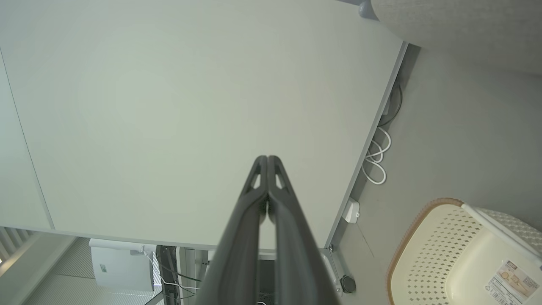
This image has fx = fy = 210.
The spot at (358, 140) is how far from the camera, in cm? 72.3cm
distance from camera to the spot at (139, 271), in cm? 99.7cm
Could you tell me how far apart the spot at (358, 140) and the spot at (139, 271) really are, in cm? 117.6cm
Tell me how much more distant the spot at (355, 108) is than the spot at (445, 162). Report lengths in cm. 16.2cm
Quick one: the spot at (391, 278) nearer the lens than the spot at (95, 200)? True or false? true
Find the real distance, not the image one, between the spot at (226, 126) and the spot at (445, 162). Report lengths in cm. 61.2cm
